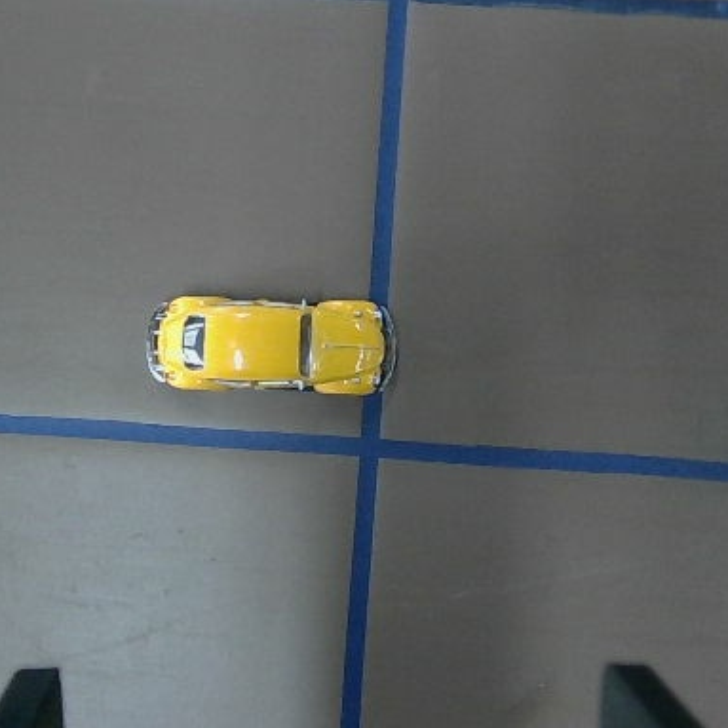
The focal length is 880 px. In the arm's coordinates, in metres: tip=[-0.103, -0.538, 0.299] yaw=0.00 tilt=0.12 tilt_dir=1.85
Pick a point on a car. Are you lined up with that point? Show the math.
Car: pixel (208, 343)
Going straight down, the gripper lands at: (312, 477)
Error right in the picture: about -0.051 m
Error up in the picture: about 0.071 m
Picture right, in the arm's axes = (cos(yaw), sin(yaw)) = (cos(0.00), sin(0.00)) = (1.000, 0.000)
Picture up, in the arm's axes = (-sin(yaw), cos(yaw)) = (0.000, 1.000)
Move = error right * picture right + error up * picture up = -0.051 * (1.000, 0.000) + 0.071 * (0.000, 1.000) = (-0.051, 0.071) m
Goal = tip + move = (-0.103, -0.538) + (-0.051, 0.071) = (-0.154, -0.467) m
Length of the move = sqrt((-0.051)^2 + 0.071^2) = 0.087 m
Lined up (within 0.02 m)? 0.087 >= 0.02, so no
